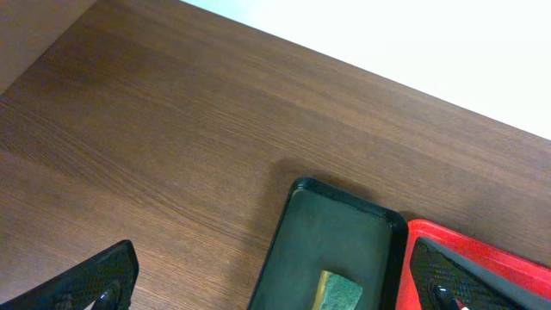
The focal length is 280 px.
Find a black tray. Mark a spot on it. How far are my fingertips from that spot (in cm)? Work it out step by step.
Where the fingertips would meet: at (274, 254), depth ≈ 9.5 cm
Black tray: at (341, 236), depth ≈ 43.6 cm
Ahead = object depth - fingertip depth = 43.6 - 9.5 = 34.1 cm
Right of the fingertips ≈ 10.1 cm
Down from the fingertips ≈ 9.2 cm
Distance = √(ahead² + right² + down²) = √(34.1² + 10.1² + 9.2²) = 36.7 cm
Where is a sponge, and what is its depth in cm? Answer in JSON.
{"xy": [339, 292], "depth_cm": 38.2}
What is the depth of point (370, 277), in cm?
41.7
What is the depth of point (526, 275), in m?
0.449
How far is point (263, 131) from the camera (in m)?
0.502
